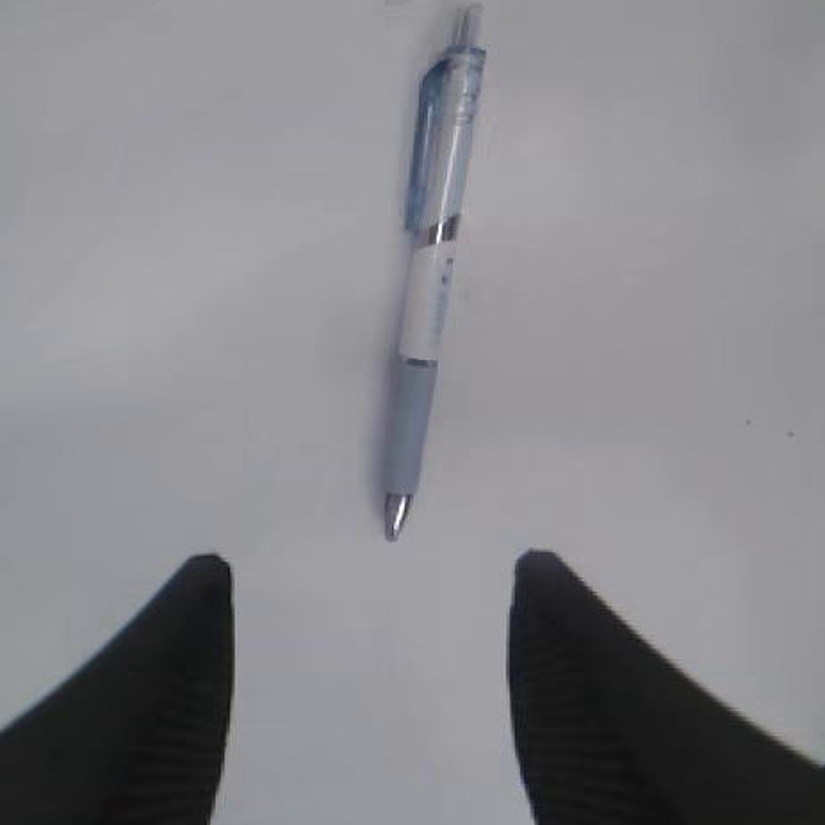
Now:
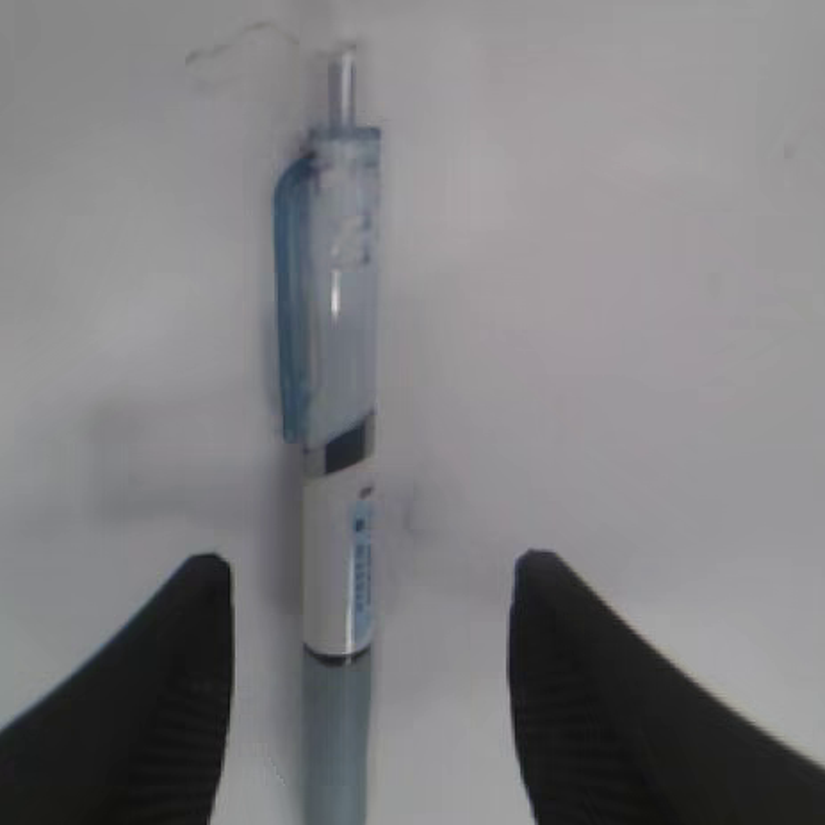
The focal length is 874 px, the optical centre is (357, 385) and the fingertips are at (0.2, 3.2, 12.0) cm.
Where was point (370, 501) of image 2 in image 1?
[451, 267]
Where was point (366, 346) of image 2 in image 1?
[461, 173]
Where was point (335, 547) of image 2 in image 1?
[427, 291]
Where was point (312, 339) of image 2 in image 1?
[432, 163]
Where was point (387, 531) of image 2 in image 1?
[457, 295]
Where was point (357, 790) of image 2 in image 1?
[416, 450]
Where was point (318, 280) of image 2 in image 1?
[442, 128]
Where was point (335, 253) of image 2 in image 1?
[454, 114]
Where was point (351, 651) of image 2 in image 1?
[426, 358]
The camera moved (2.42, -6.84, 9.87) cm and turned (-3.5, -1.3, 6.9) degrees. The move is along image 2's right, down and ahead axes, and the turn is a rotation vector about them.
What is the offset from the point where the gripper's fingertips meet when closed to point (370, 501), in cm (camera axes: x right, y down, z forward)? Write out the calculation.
Match in image 1: (451, 267)
Lens distortion: small
With the camera's turn undone = (451, 267) rotated by (3.5, 1.3, -6.9) degrees = (454, 200)
Disparity in y = 200 - 501 = -301 px
Pixels from centre = 200 - 385 = -185 px
Depth = (focal length * move down - pixels from centre * move ahead) / disparity = (874 * (-6.84) - (-185) * 9.87) / (-301) = (-5978.16 - (-1825.95)) / (-301) = -4152.21 / (-301) = 13.8 cm
Right of the camera = (x - centre x) * depth / focal length = (370 - 357) * 13.8 / 874 = 0.2 cm
Down from the camera = (y - centre y) * depth / focal length = (501 - 385) * 13.8 / 874 = 1.8 cm
From the fingertips = (right, down, depth) - fingertips = (0.2, 1.8, 13.8) - (0.2, 3.2, 12.0) = (0.0, -1.4, 1.8) cm
Would the fingertips close on that exact spot? no
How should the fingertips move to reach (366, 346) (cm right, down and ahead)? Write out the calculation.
Match in image 1: (461, 173)
Lens distortion: small
With the camera's turn undone = (461, 173) rotated by (3.5, 1.3, -6.9) degrees = (453, 103)
Disparity in y = 103 - 346 = -243 px
Pixels from centre = 103 - 385 = -282 px
Depth = (focal length * move down - pixels from centre * move ahead) / disparity = (874 * (-6.84) - (-282) * 9.87) / (-243) = (-5978.16 - (-2783.34)) / (-243) = -3194.82 / (-243) = 13.1 cm
Right of the camera = (x - centre x) * depth / focal length = (366 - 357) * 13.1 / 874 = 0.1 cm
Down from the camera = (y - centre y) * depth / focal length = (346 - 385) * 13.1 / 874 = -0.6 cm
From the fingertips = (right, down, depth) - fingertips = (0.1, -0.6, 13.1) - (0.2, 3.2, 12.0) = (-0.1, -3.8, 1.1) cm
Would the fingertips close on that exact spot? no
